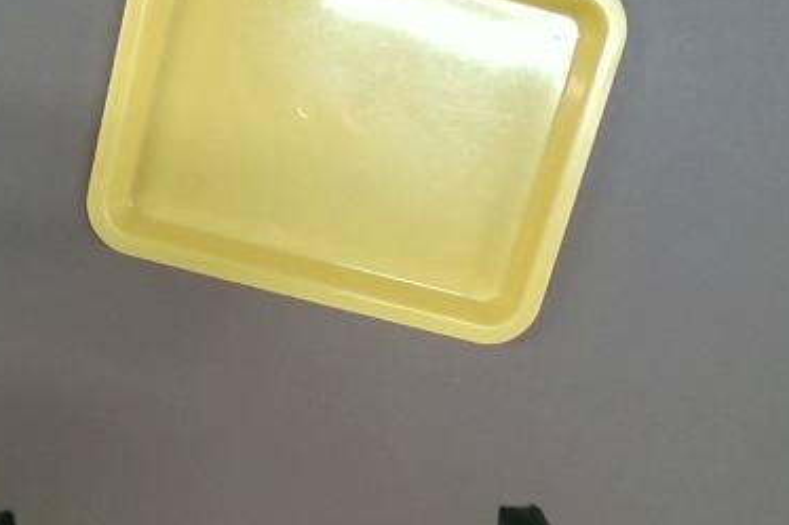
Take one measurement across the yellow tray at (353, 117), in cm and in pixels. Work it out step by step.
True size ≈ 33.0 cm
Edge pixels: (119, 52), (580, 172)
Apparent size = √((580 - 119)² + (172 - 52)²) = 476 px
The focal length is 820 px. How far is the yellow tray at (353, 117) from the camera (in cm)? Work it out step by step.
Distance from the camera = focal length × true size / apparent size = 820 × 33.0 / 476 = 56.8 cm
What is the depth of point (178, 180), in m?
0.604
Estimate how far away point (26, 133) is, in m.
0.600
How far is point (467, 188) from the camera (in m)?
0.596
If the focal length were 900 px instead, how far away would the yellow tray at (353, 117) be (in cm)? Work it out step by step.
Distance from the camera = focal length × true size / apparent size = 900 × 33.0 / 476 = 62.4 cm
